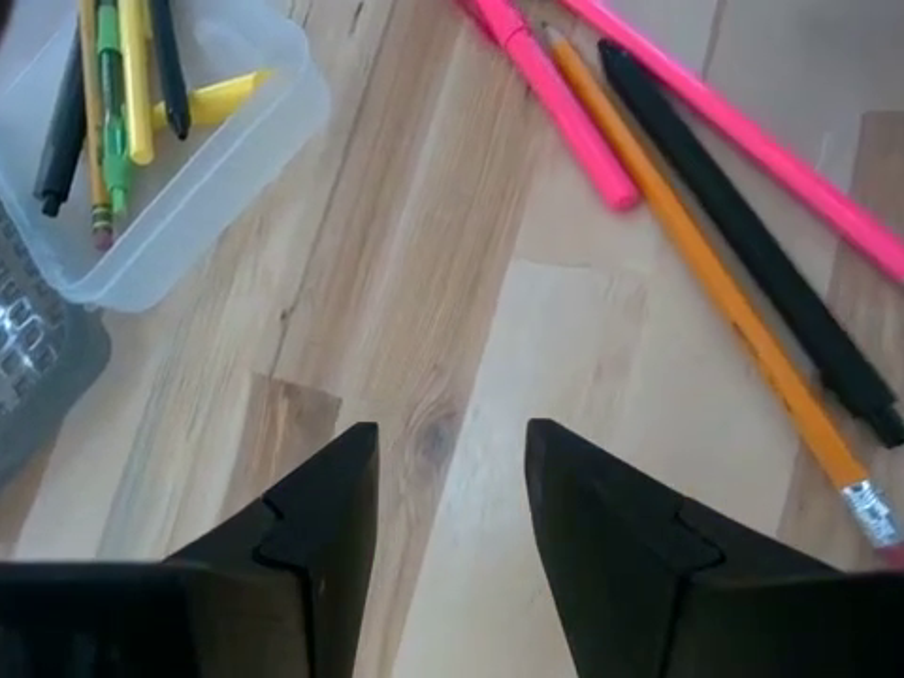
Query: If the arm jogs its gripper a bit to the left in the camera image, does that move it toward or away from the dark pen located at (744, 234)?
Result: away from
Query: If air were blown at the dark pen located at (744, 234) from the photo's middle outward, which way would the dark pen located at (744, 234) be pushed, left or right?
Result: right
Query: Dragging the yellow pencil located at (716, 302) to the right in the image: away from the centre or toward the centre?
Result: away from the centre
